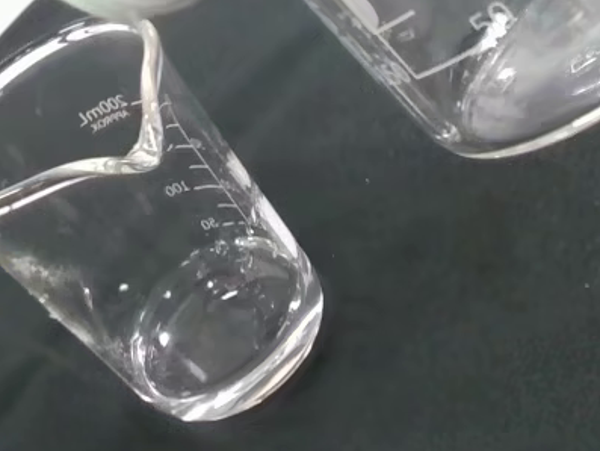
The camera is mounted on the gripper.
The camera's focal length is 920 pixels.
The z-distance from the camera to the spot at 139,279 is 23.2 cm.
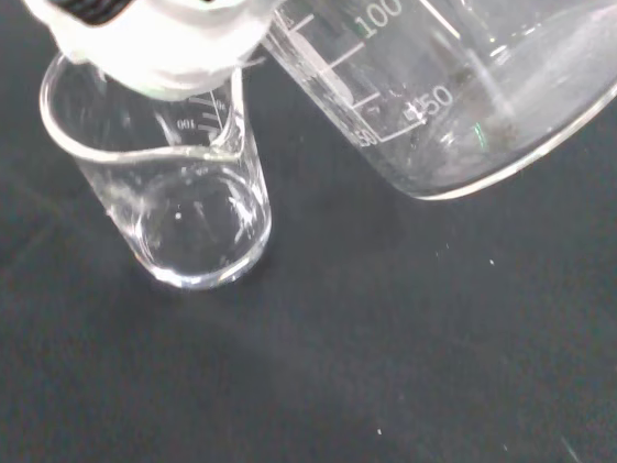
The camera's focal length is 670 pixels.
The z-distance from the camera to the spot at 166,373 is 27.3 cm.
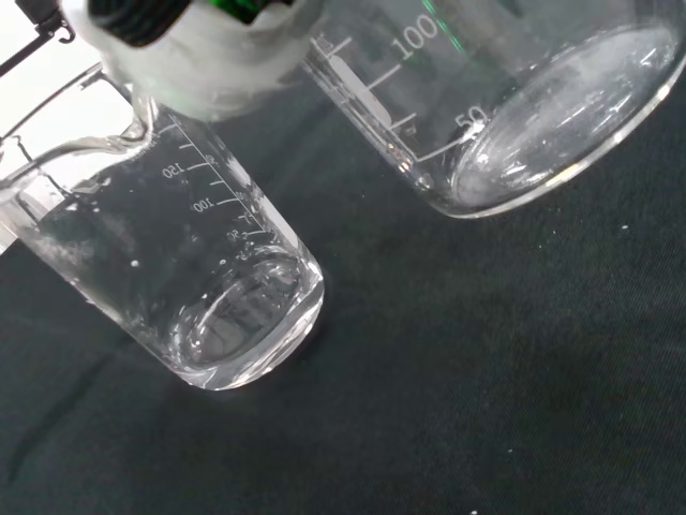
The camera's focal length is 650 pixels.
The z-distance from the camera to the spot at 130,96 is 16.9 cm.
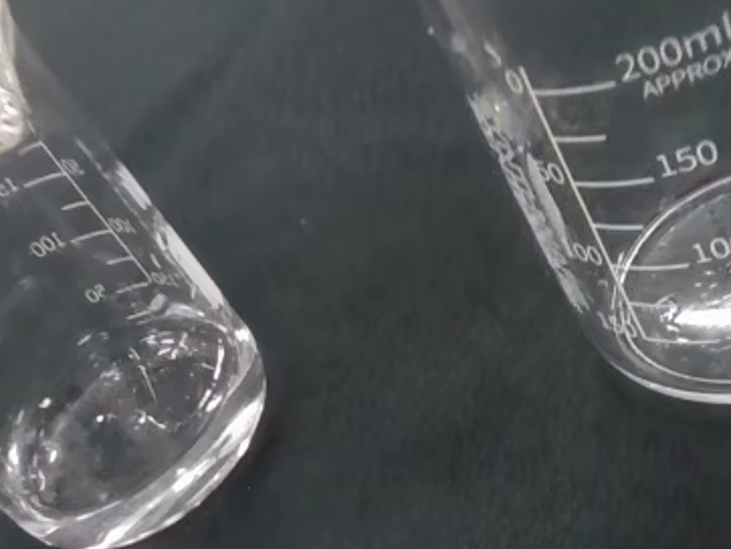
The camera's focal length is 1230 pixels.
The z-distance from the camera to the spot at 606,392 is 22.4 cm.
